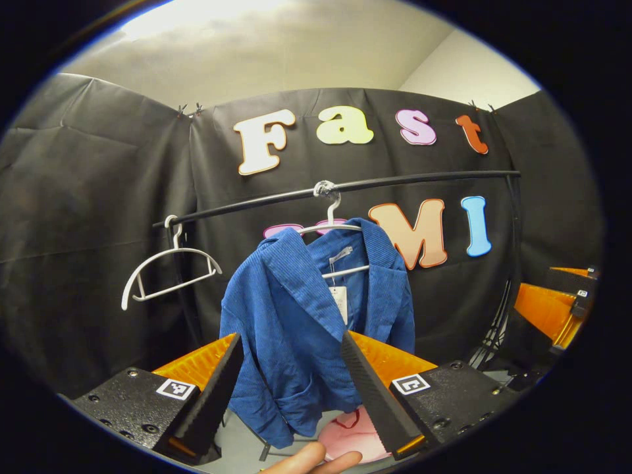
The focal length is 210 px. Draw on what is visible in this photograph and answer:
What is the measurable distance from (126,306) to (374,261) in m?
0.425

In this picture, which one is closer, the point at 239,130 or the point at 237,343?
the point at 237,343

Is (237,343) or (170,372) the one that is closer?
(170,372)

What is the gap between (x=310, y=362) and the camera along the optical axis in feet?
0.988

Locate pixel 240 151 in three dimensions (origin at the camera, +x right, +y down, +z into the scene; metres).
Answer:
(-0.307, -0.418, 0.781)

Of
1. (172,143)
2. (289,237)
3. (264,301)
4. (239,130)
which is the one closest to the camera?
(264,301)

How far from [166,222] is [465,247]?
996 mm

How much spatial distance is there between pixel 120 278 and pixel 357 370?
579 mm

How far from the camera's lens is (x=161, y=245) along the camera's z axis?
1.725 ft

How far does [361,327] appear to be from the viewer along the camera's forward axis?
0.354m

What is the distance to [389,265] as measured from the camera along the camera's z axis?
0.353m

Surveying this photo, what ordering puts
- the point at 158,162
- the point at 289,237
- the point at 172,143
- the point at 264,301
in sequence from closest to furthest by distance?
the point at 264,301, the point at 289,237, the point at 158,162, the point at 172,143

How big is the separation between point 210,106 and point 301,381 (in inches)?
54.45

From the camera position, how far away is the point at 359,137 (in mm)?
761

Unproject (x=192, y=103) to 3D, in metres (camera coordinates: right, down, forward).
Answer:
(-0.683, -0.909, 0.835)

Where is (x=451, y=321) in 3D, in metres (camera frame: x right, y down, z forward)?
(0.580, 0.387, 0.678)

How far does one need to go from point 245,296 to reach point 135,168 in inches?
25.42

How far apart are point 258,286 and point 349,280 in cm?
17.4

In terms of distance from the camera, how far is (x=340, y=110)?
778 mm

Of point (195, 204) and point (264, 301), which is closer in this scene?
point (264, 301)

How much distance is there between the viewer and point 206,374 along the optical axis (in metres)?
0.074

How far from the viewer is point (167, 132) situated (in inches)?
25.58

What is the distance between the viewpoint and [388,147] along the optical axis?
2.481ft
